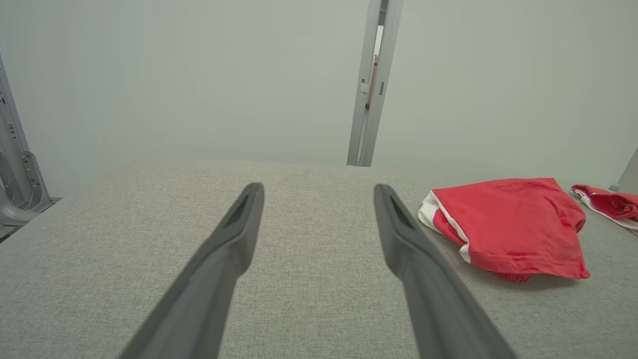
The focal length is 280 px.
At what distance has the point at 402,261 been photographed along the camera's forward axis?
0.08 m

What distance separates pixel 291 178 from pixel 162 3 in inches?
23.23

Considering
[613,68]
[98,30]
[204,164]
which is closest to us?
[204,164]

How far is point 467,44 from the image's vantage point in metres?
0.74

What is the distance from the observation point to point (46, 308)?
0.717 feet

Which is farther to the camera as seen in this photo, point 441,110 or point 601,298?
point 441,110

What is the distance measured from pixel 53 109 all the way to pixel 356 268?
38.50 inches

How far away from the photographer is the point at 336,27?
2.323 ft

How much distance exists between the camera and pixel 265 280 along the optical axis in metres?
0.27

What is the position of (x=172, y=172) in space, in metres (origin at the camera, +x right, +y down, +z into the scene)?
(-0.248, -0.012, 0.453)

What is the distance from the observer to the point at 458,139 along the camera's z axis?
0.86m

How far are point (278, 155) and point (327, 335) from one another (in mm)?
676

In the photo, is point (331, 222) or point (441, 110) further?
point (441, 110)

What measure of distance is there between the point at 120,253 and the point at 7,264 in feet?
0.38

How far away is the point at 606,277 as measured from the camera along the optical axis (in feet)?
1.03

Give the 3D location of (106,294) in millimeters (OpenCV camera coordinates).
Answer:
(-193, 105, 237)

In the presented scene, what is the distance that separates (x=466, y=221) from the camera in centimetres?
30.8
